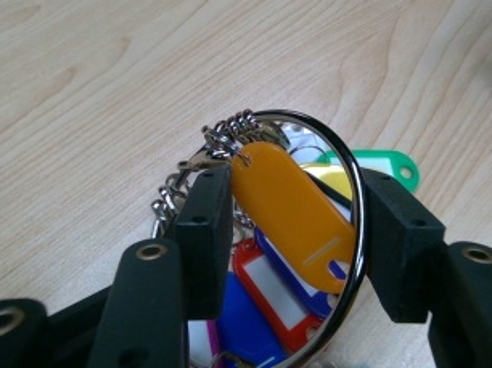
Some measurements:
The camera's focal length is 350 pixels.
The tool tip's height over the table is 0.033 metres.
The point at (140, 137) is 0.000 metres above the table.
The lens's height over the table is 0.137 metres.
